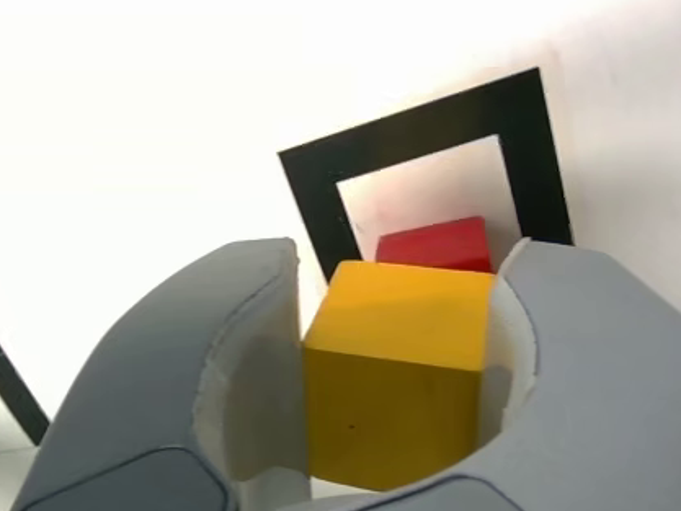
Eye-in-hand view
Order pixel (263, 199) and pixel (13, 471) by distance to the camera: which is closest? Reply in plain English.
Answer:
From the camera's viewpoint, the closer of pixel (263, 199) and pixel (13, 471) is pixel (263, 199).
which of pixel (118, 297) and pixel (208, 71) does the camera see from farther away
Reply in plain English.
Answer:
Between pixel (208, 71) and pixel (118, 297), the one that lies farther from the camera is pixel (118, 297).
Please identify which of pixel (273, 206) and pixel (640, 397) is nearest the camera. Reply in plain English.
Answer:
Between pixel (640, 397) and pixel (273, 206), the nearer to the camera turns out to be pixel (640, 397).
